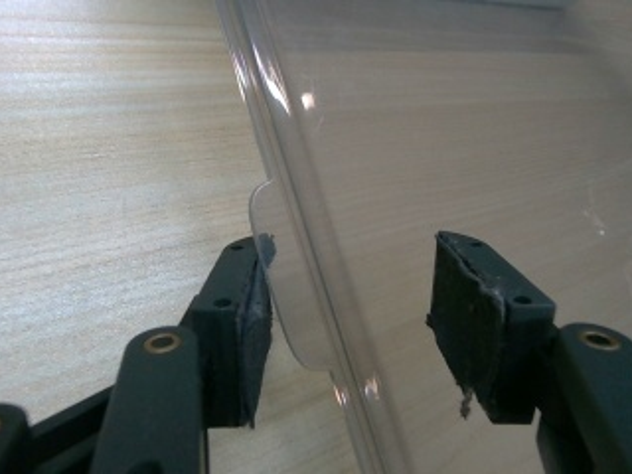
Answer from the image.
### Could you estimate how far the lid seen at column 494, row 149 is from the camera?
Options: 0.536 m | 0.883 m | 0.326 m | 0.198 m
0.198 m

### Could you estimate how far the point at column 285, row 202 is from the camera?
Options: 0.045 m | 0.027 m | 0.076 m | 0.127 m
0.127 m

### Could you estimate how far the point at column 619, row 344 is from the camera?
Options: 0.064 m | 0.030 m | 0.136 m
0.064 m

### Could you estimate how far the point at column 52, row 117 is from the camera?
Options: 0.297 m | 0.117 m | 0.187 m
0.117 m

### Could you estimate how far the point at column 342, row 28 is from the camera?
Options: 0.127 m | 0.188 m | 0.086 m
0.188 m

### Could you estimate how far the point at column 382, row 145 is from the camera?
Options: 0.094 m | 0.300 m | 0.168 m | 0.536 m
0.168 m

